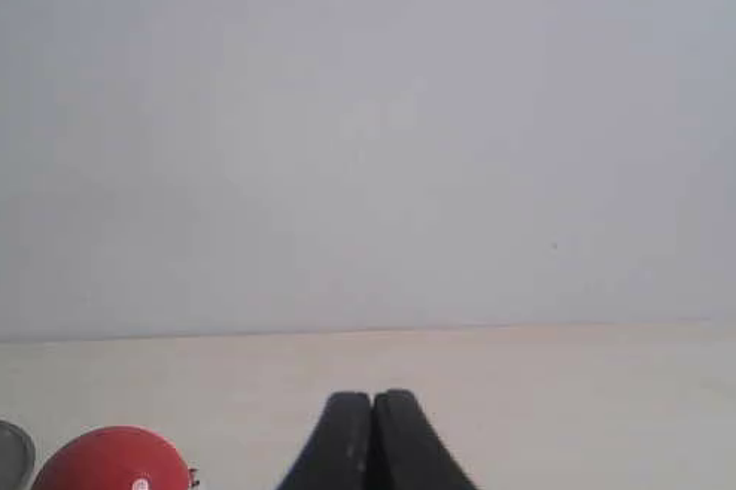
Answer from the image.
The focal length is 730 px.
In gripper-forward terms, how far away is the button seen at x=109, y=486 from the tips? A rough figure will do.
Around 23cm to go.
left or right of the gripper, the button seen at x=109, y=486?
Left, I think.
